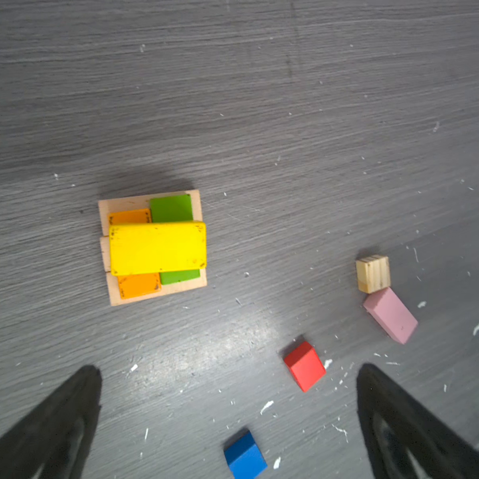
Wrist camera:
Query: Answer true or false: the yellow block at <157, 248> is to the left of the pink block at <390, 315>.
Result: True.
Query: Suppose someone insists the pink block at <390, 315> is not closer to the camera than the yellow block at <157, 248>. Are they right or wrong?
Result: Right.
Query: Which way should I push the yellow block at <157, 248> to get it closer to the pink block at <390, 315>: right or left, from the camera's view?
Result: Right.
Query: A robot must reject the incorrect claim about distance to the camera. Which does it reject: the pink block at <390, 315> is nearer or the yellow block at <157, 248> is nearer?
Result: The pink block is nearer.
